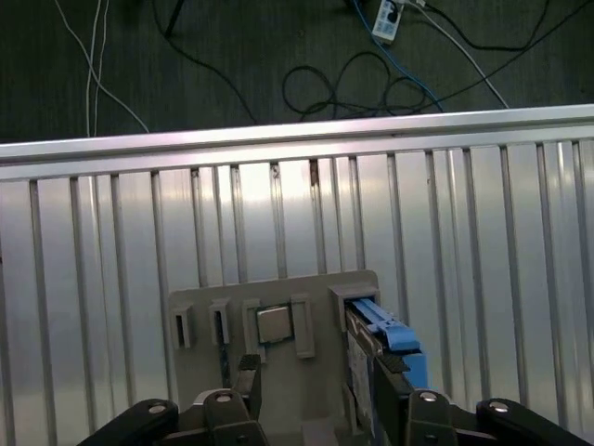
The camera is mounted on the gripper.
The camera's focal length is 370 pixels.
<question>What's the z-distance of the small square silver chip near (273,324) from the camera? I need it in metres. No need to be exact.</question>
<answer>0.35 metres</answer>
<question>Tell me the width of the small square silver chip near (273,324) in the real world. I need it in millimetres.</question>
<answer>31 millimetres</answer>
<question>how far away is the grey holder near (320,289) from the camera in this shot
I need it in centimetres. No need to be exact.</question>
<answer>36 centimetres</answer>
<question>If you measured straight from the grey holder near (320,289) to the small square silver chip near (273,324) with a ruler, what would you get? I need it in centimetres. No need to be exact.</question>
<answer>6 centimetres</answer>
